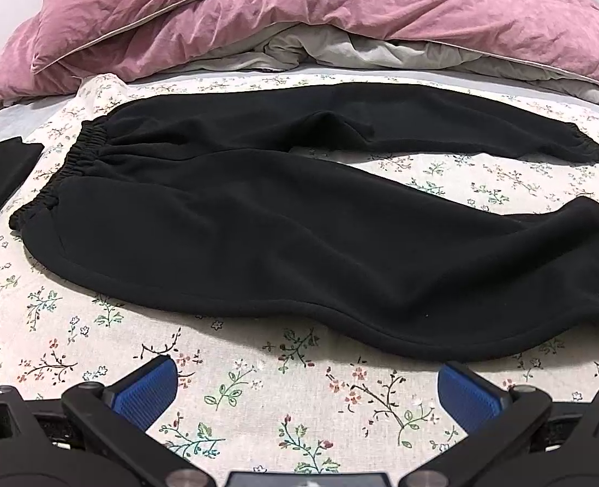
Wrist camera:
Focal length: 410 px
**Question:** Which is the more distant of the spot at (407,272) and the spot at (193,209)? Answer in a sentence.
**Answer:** The spot at (193,209) is deeper.

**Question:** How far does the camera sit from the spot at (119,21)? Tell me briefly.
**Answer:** Roughly 69.4cm from the viewpoint.

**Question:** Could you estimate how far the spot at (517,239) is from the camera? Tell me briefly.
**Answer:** Around 28.7cm.

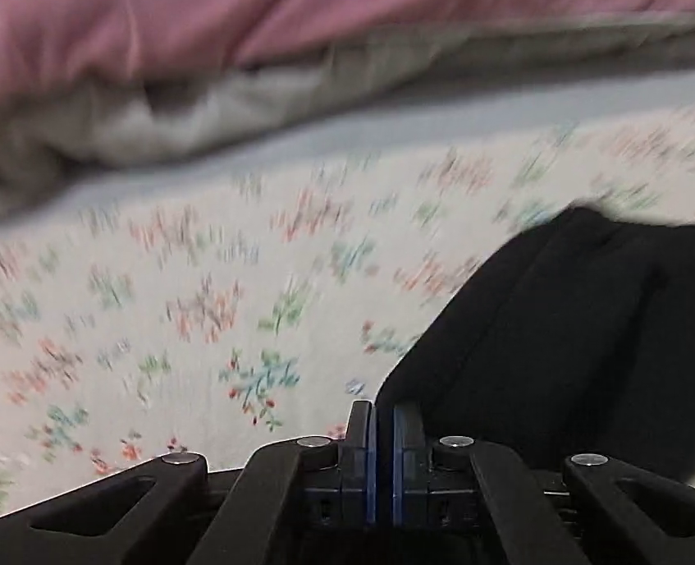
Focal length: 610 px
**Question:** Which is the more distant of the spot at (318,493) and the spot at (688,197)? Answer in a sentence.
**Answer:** The spot at (688,197) is deeper.

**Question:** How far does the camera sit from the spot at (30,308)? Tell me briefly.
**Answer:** Roughly 39.6cm from the viewpoint.

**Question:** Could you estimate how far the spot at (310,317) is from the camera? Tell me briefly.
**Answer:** Around 35.3cm.

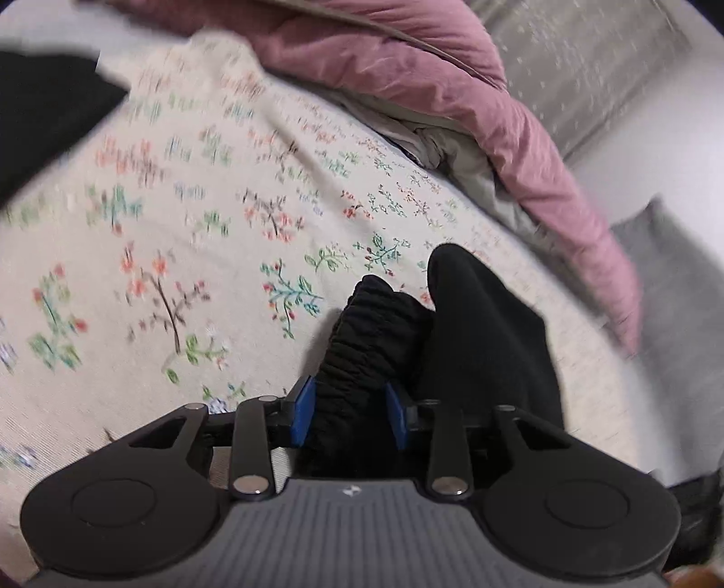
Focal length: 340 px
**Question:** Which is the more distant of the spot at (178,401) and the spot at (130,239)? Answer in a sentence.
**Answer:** The spot at (130,239) is deeper.

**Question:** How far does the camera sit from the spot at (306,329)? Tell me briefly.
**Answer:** Roughly 16.4cm from the viewpoint.

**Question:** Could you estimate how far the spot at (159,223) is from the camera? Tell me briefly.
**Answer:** Around 14.5cm.

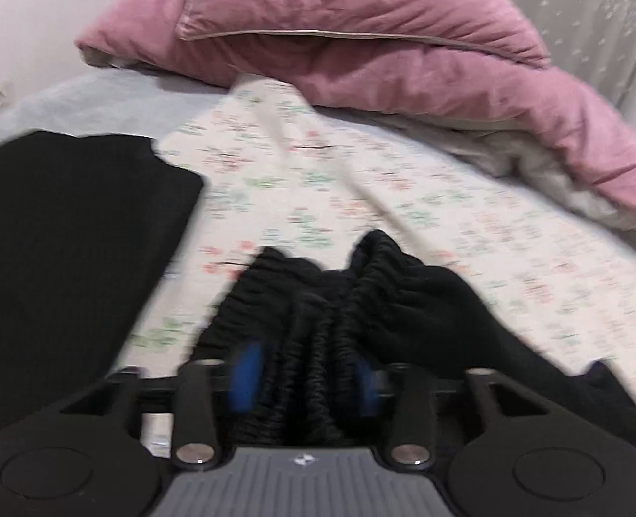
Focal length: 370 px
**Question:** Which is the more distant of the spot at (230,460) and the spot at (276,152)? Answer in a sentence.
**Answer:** The spot at (276,152) is deeper.

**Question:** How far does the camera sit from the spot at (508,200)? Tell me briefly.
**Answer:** Roughly 47.3cm from the viewpoint.

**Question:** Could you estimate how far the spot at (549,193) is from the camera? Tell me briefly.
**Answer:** Around 53.3cm.

